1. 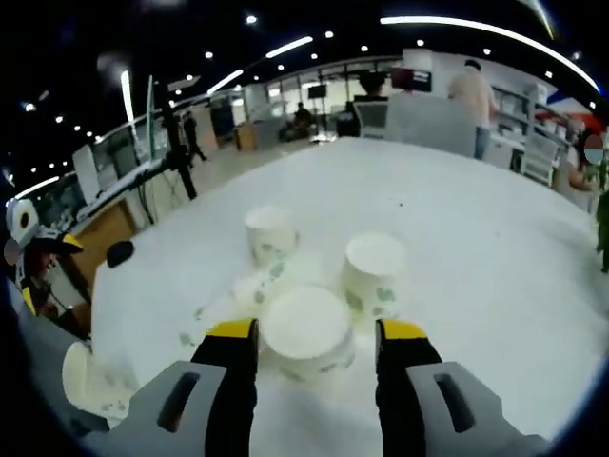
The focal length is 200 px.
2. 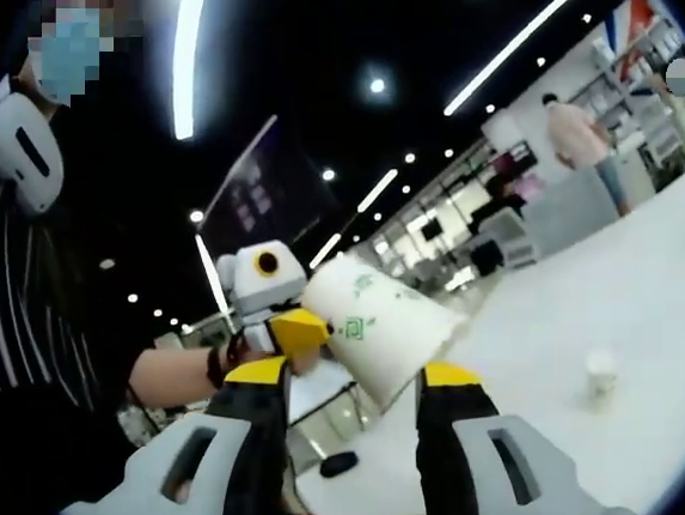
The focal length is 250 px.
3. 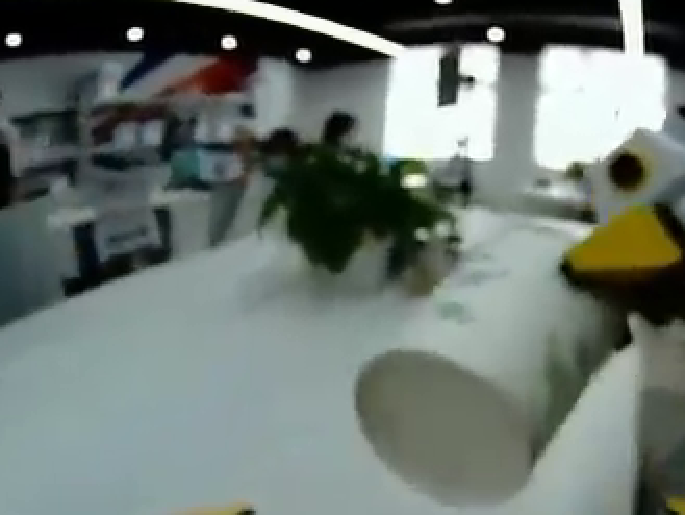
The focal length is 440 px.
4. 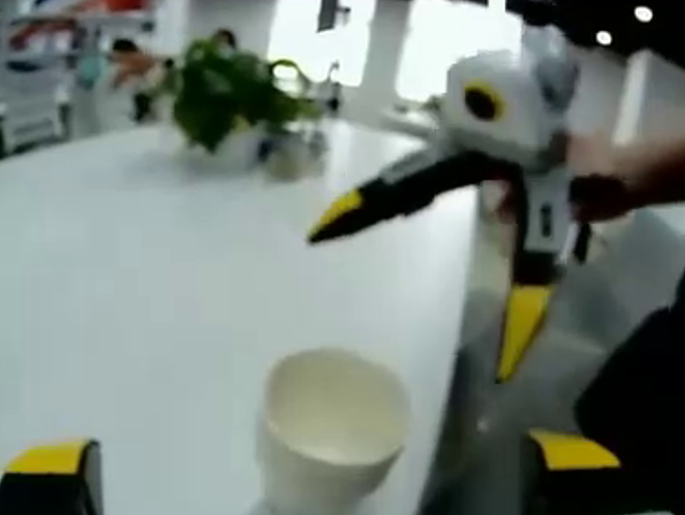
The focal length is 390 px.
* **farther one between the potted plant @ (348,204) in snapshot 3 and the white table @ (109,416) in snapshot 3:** potted plant
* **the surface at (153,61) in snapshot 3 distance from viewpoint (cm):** 482.8
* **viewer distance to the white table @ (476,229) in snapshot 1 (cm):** 26.5
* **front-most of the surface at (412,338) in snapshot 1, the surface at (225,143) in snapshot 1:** surface at (412,338) in snapshot 1
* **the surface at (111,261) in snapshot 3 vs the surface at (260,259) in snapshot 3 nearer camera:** surface at (260,259) in snapshot 3
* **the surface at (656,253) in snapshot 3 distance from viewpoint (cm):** 12.0
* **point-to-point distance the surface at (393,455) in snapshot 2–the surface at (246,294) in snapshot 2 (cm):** 45.0
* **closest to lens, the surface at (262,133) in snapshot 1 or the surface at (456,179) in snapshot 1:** surface at (456,179) in snapshot 1
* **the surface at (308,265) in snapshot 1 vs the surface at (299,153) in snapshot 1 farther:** surface at (299,153) in snapshot 1
